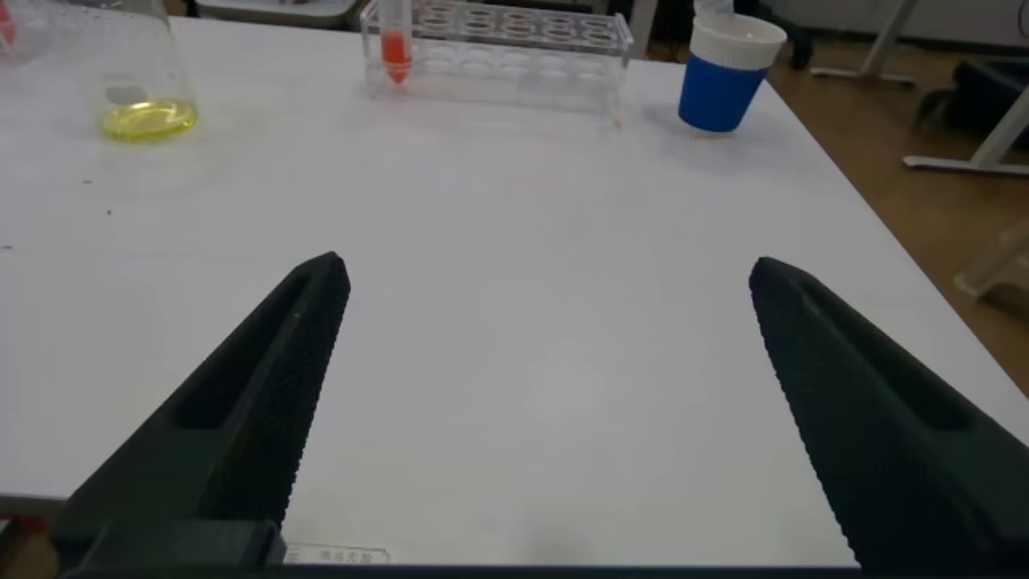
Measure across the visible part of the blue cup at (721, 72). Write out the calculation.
Real span ≈ 6.3 cm
Edge pixels: (688, 66), (760, 80)
Apparent span = √((760 − 688)² + (80 − 66)²) = 73 px
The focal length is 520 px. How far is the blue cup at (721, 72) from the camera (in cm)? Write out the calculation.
Depth = focal length × real span / apparent span = 520 × 6.3 / 73 = 44.9 cm
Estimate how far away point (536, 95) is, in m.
0.508
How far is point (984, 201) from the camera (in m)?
1.899
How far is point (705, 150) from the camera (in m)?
0.474
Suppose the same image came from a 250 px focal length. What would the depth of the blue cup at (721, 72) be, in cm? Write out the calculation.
Depth = focal length × real span / apparent span = 250 × 6.3 / 73 = 21.6 cm
